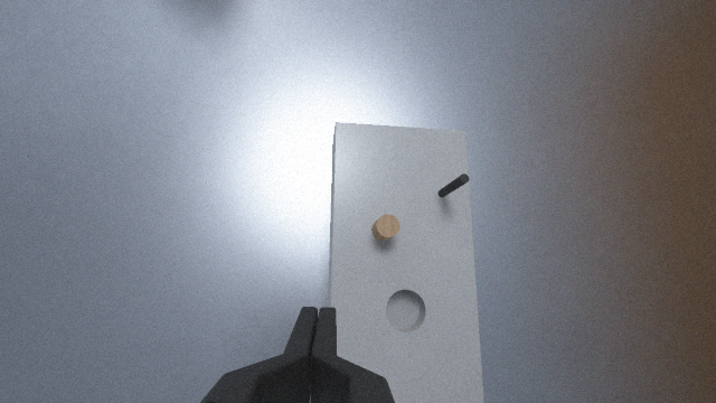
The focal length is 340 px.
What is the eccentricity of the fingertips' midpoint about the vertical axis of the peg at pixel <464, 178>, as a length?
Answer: about 10.9 cm
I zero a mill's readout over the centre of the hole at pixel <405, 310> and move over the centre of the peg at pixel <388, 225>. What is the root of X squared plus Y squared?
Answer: about 5.0 cm
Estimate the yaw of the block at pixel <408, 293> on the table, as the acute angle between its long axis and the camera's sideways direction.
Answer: about 89°
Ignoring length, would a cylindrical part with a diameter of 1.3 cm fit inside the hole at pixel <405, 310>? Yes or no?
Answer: yes
